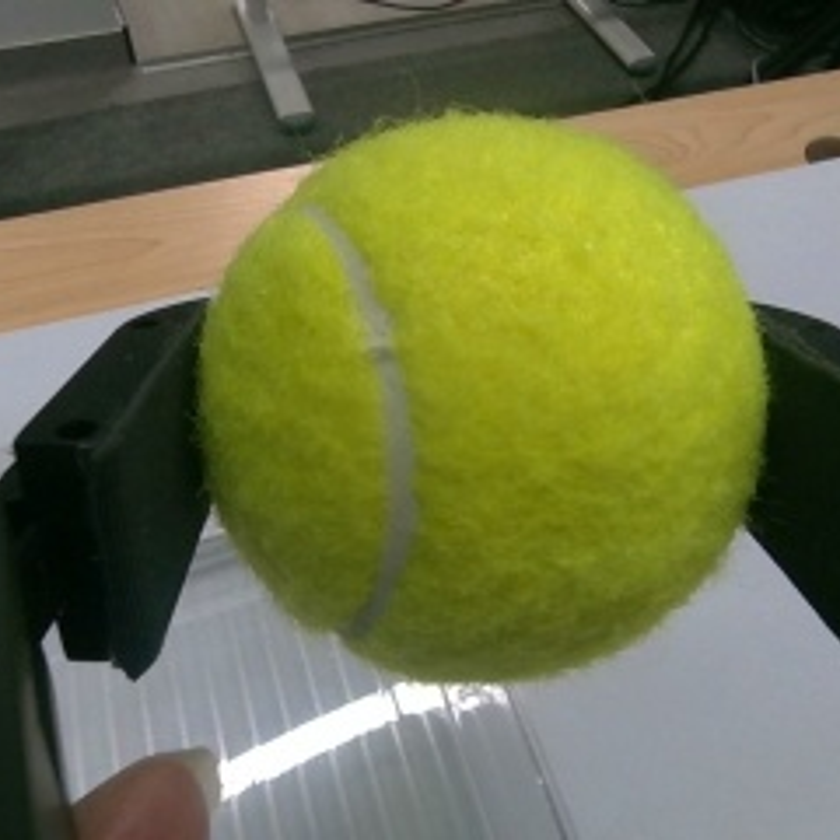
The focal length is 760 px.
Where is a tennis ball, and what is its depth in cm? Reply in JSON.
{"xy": [484, 369], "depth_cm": 6.0}
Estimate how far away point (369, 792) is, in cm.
22.5
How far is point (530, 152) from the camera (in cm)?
6.7
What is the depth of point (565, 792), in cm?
22.9
